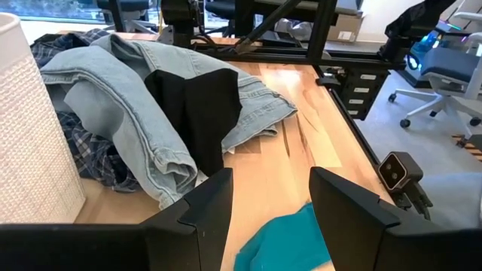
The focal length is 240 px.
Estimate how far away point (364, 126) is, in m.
1.902
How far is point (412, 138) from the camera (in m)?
1.827
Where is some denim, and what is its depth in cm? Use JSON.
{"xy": [99, 71], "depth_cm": 27.4}
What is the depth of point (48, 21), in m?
3.172
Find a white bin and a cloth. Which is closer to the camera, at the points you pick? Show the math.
White bin: at (42, 199), depth: about 23.5 cm
Cloth: at (99, 162), depth: about 30.9 cm
Compare the depths: 23.5 < 30.9
Closer: white bin
